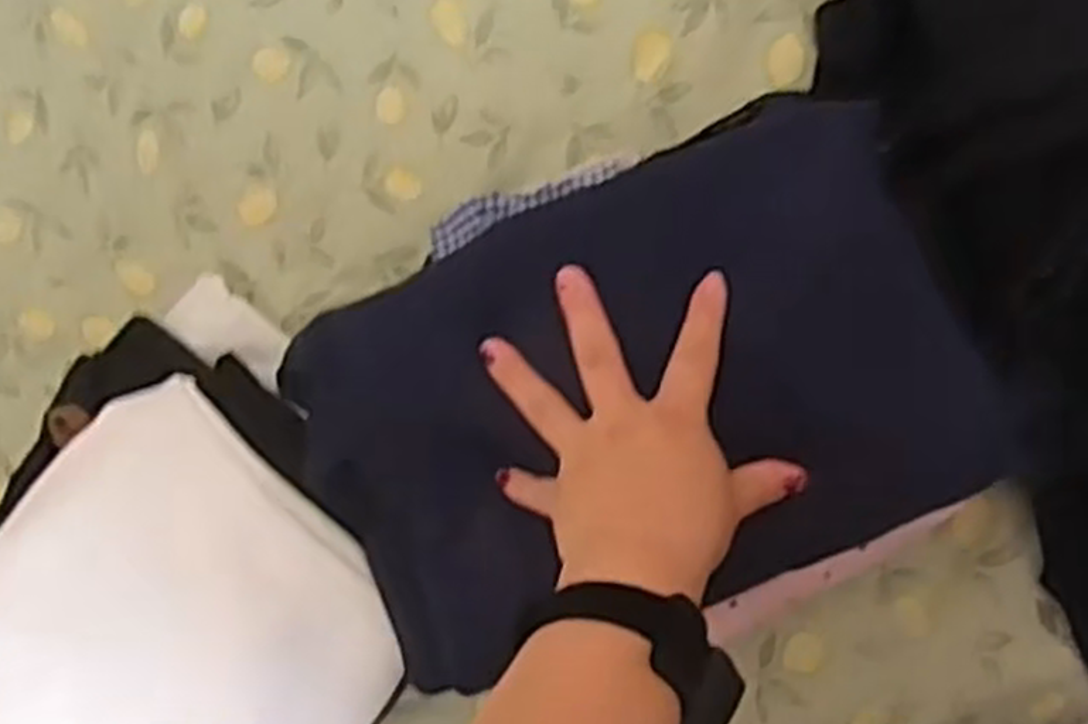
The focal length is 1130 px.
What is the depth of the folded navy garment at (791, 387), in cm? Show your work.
Opposite edges: (350, 531), (927, 265)
Physical span ≈ 31.2 cm
Apparent span = √((927 − 350)² + (531 − 265)²) = 635 px
Depth = focal length × physical span ÷ apparent span = 1130 × 31.2 ÷ 635 = 55.5 cm
